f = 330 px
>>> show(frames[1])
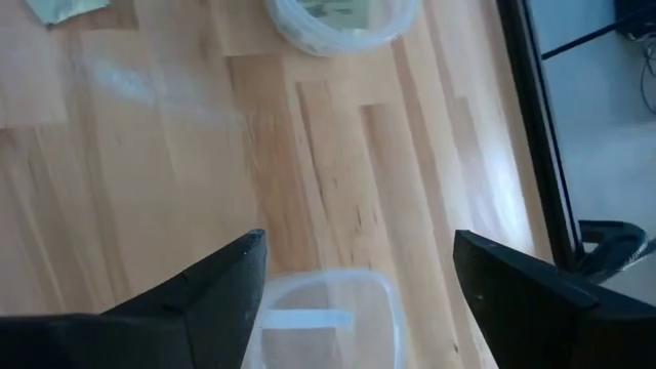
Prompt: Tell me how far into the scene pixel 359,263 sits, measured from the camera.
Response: about 24 cm

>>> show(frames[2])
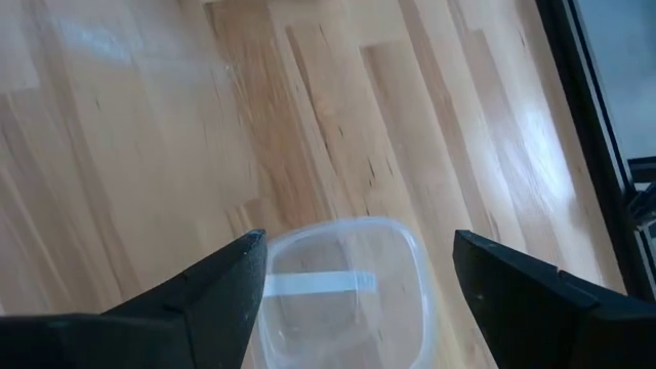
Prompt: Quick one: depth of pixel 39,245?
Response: about 16 cm

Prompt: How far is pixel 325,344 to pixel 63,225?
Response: about 15 cm

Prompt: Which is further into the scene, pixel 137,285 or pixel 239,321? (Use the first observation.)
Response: pixel 137,285

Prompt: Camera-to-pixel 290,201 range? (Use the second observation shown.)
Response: about 20 cm

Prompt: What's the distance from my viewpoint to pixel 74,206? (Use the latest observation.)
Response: about 16 cm

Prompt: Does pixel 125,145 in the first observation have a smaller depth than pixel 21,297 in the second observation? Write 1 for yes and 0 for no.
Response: 0

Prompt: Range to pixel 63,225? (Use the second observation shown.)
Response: about 16 cm

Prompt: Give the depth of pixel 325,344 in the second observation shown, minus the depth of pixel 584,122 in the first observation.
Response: -154 cm

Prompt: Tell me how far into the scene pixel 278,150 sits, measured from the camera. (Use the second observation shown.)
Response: about 20 cm

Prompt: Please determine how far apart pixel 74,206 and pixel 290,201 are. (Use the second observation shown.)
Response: about 11 cm

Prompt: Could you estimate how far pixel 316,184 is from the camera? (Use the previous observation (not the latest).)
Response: about 23 cm

